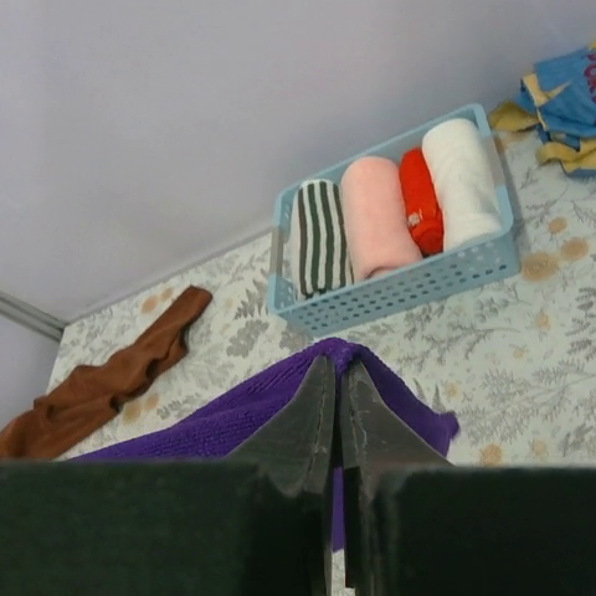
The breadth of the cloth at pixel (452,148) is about 0.063 m.
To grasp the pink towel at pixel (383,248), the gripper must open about 0.070 m.
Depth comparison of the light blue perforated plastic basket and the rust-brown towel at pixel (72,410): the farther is the rust-brown towel.
